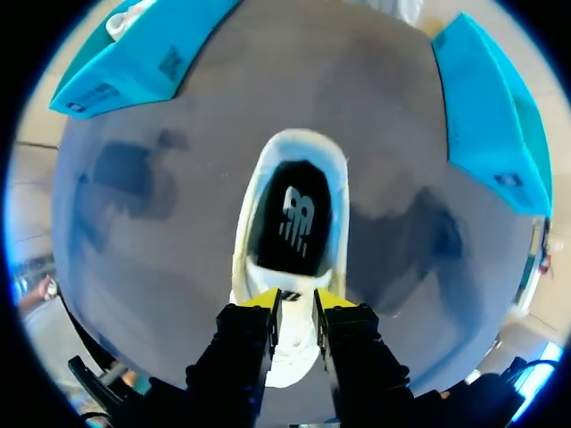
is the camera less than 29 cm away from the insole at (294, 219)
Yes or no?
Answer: yes
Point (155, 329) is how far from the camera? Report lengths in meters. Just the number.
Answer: 0.211
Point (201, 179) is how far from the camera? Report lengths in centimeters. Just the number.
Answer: 19.5
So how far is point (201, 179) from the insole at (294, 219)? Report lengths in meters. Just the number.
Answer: 0.123
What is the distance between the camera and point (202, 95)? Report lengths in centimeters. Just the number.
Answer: 18.3
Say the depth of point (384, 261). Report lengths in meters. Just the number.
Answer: 0.217
